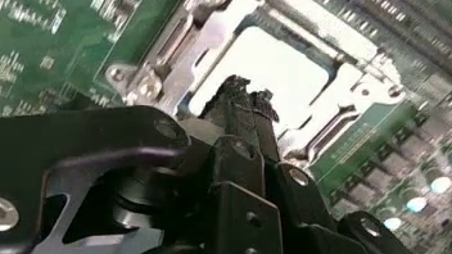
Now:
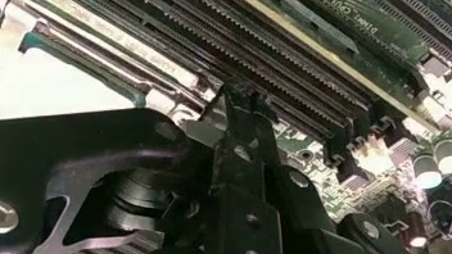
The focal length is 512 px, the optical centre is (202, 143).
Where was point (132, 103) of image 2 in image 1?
[329, 75]
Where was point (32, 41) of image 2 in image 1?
[250, 21]
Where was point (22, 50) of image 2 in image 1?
[238, 31]
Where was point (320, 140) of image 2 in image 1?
out of view
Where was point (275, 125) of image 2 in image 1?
[441, 91]
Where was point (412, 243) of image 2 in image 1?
out of view
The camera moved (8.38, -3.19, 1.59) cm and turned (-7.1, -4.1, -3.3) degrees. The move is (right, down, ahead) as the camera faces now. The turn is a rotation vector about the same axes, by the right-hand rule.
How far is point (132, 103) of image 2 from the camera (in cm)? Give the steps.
In image 1: (329, 75)
Lens distortion: small
Without the rotation = (329, 75) rotated by (7.1, 4.1, 3.3) degrees = (378, 16)
Parallax in x = 378 − 132 = 246 px
Pixels from centre = 378 − 202 = 176 px
Depth = (focal length × move right − pixels from centre × move ahead) ÷ parallax = (512 × 8.38 − 176 × 1.59) ÷ 246 = (4290.56 − 279.84) ÷ 246 = 4010.72 ÷ 246 = 16.3 cm
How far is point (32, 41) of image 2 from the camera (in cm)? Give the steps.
In image 1: (250, 21)
Lens distortion: small
Without the rotation = (250, 21) rotated by (7.1, 4.1, 3.3) degrees = (299, -46)
Parallax in x = 299 − 32 = 267 px
Pixels from centre = 299 − 202 = 97 px
Depth = (focal length × move right − pixels from centre × move ahead) ÷ parallax = (512 × 8.38 − 97 × 1.59) ÷ 267 = (4290.56 − 154.23) ÷ 267 = 4136.33 ÷ 267 = 15.5 cm
